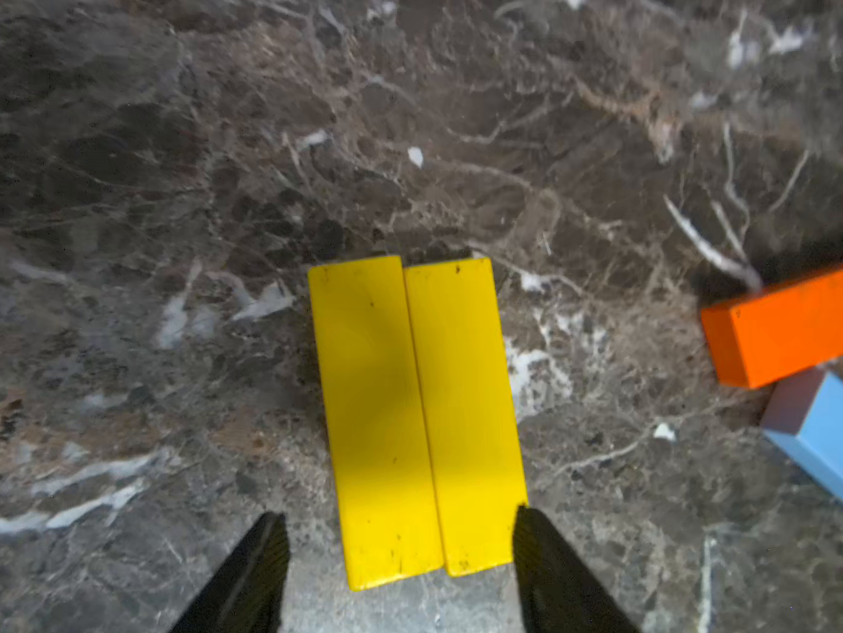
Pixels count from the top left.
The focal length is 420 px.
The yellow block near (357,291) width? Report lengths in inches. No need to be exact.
about 1 in
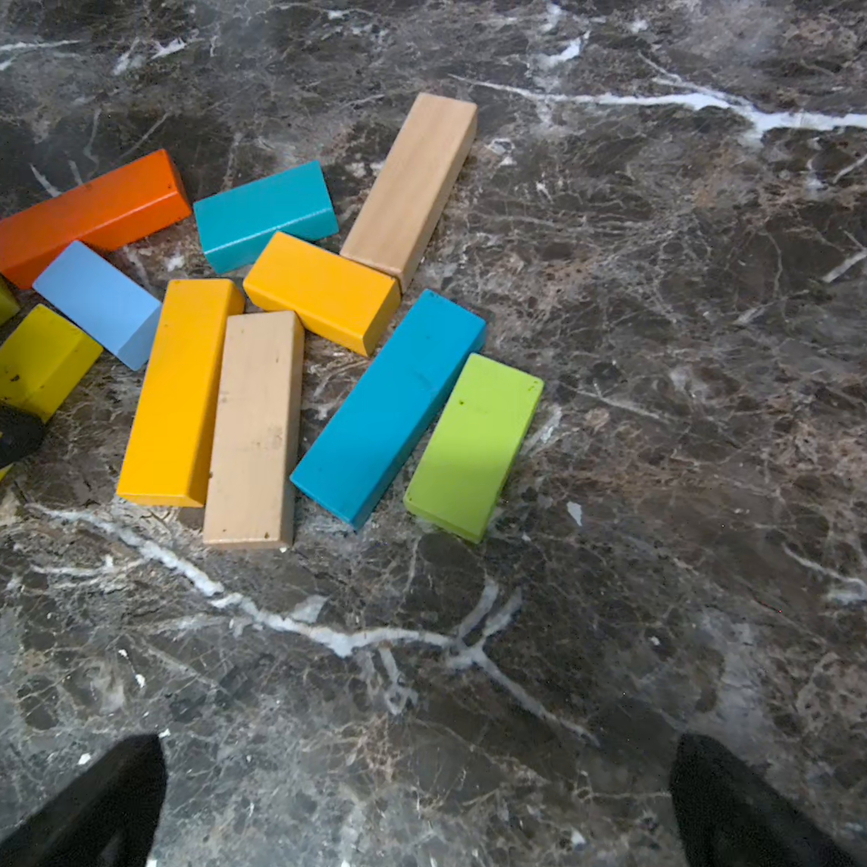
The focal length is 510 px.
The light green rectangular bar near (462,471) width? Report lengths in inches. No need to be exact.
about 1 in
